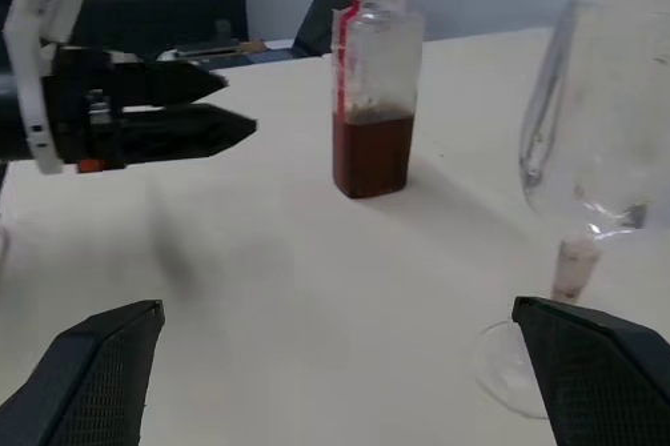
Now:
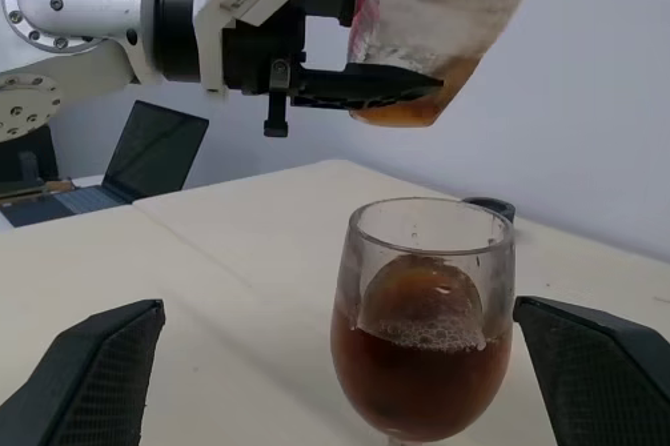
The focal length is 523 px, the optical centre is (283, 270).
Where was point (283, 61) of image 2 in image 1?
moved
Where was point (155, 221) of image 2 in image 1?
hidden
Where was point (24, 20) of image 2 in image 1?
out of view
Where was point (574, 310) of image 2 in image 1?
on the gripper
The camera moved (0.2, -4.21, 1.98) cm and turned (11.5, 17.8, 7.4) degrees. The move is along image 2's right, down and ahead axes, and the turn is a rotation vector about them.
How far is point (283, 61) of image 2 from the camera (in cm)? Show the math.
Same point in image 1: it moved, so can't triangulate
Depth ≈ 23.3 cm
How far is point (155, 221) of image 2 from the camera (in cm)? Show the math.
Same point in image 1: hidden, so can't triangulate
Depth ≈ 61.8 cm
